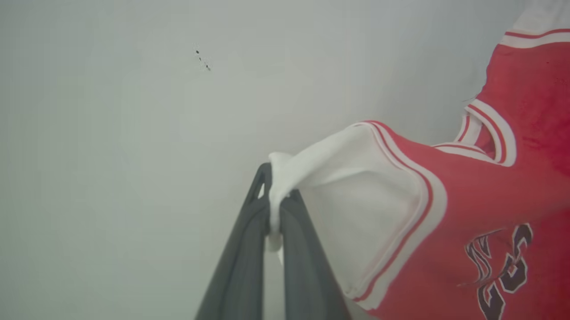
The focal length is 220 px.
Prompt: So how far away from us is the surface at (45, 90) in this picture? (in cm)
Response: Approximately 29.3 cm.

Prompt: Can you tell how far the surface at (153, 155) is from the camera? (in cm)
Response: Approximately 34.9 cm.

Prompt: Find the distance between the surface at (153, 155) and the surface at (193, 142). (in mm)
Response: Approximately 66 mm.

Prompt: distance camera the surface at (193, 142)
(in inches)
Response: Approximately 14.3 in.

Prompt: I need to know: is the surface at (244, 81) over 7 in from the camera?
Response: Yes.

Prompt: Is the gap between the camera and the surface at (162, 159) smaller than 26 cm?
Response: No.

